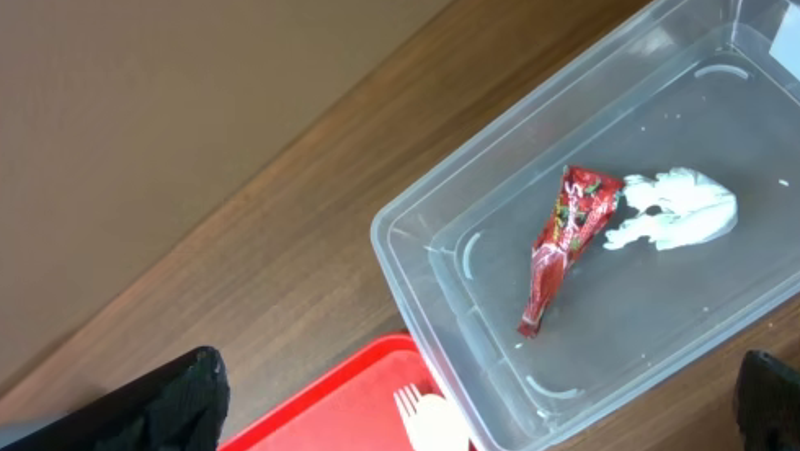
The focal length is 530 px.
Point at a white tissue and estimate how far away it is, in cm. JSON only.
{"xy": [693, 198], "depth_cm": 36.7}
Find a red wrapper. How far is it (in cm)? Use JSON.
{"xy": [591, 190], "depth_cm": 40.4}
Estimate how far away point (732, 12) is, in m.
0.374
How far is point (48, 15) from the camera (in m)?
0.343
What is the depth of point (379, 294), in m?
0.471
